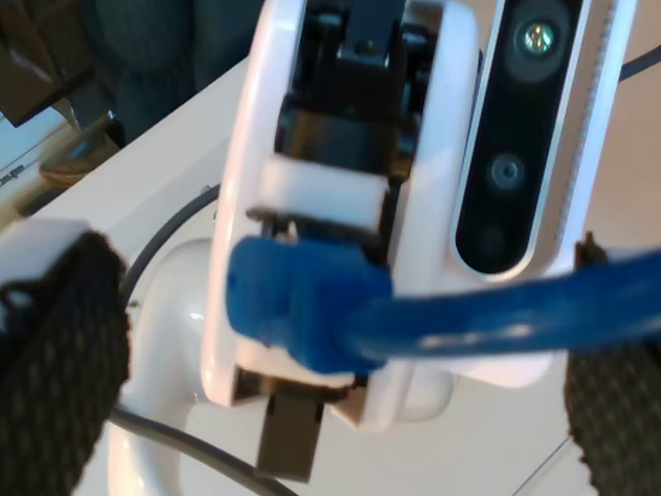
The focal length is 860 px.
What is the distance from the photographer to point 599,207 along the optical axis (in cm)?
175.6

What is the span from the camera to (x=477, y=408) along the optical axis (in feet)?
5.569

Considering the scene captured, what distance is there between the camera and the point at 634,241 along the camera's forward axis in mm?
1764

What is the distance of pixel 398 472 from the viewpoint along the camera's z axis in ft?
5.468

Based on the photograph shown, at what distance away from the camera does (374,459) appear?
1.665 metres

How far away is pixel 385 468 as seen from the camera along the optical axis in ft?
5.463

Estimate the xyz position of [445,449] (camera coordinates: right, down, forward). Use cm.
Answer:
(22.5, 39.5, 168.1)

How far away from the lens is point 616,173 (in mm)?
1766

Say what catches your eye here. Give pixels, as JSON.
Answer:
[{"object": "cable", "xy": [586, 301]}]

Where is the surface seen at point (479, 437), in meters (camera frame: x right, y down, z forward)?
(0.293, 0.373, 1.692)

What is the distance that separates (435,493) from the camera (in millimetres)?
1669
